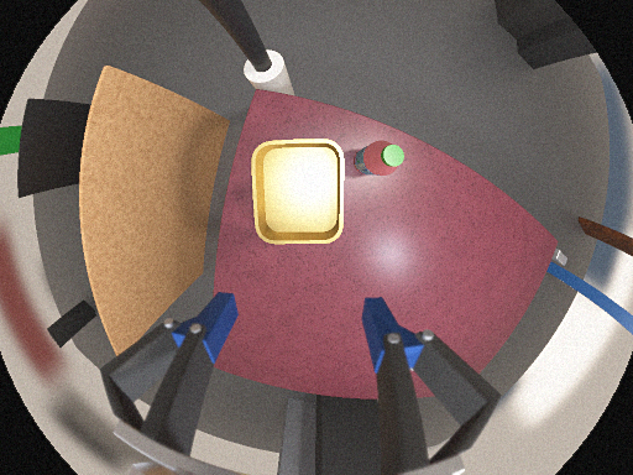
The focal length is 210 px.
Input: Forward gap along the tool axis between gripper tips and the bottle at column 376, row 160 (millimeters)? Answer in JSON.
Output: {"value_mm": 220}
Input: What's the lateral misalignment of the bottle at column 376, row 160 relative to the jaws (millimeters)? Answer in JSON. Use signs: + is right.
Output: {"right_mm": 94}
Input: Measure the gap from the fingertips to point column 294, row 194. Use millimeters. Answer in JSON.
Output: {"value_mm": 358}
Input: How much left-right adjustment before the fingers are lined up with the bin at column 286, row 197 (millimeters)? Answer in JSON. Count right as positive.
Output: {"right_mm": -60}
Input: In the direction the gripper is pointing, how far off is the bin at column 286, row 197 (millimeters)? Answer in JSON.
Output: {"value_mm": 355}
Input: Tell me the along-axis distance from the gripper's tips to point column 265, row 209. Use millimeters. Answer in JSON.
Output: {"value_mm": 353}
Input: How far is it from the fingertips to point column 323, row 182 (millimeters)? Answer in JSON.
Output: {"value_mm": 359}
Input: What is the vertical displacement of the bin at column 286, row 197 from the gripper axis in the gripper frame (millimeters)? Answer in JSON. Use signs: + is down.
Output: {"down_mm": -10}
